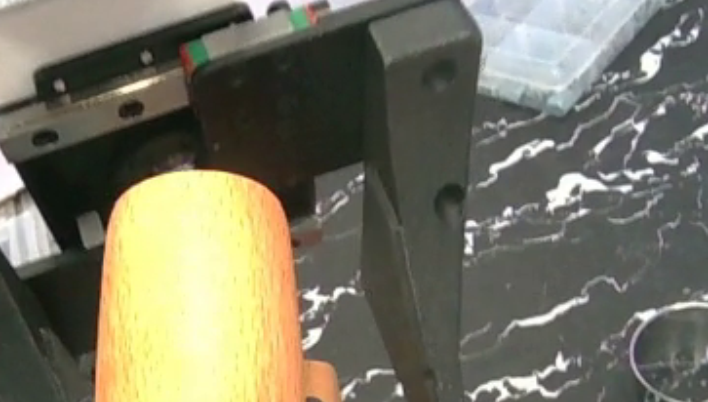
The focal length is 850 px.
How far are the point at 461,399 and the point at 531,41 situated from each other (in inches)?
21.76

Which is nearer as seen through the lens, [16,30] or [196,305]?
[196,305]

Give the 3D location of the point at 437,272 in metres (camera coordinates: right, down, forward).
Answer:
(0.019, 0.017, 0.207)

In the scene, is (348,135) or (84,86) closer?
(84,86)

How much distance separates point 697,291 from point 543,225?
11.2 centimetres

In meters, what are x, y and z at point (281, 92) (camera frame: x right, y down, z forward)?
(-0.016, -0.024, 0.191)

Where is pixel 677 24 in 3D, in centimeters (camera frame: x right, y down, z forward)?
(25.2, -13.7, 74.3)

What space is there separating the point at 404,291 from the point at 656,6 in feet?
2.00

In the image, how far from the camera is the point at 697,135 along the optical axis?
65.7cm

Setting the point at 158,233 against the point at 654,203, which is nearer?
the point at 158,233

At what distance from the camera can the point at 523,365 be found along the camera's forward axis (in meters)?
0.56

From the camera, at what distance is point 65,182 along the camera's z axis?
20.2 centimetres

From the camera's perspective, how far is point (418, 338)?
21.0 cm

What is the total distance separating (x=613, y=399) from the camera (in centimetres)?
52.8

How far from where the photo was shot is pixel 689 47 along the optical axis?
721 millimetres

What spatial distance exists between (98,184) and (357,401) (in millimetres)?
394

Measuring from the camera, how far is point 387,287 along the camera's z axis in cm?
22.3

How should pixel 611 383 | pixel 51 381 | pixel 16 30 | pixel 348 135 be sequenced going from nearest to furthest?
pixel 16 30 → pixel 51 381 → pixel 348 135 → pixel 611 383

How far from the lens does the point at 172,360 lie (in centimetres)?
10.7

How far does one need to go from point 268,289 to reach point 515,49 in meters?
0.64

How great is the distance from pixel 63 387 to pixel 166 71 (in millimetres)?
77

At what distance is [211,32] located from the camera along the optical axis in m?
0.18

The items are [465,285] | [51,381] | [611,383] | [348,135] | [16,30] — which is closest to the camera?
[16,30]
